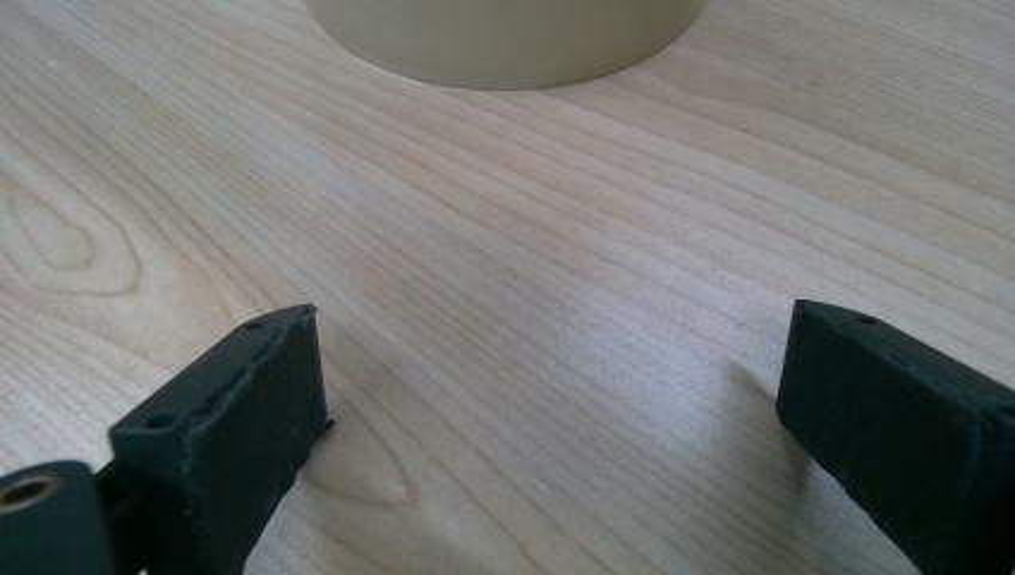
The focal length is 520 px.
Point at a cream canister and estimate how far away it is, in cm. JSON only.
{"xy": [503, 37], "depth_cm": 12.6}
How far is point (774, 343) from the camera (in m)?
0.106
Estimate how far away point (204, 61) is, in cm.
14.5
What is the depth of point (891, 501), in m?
0.067
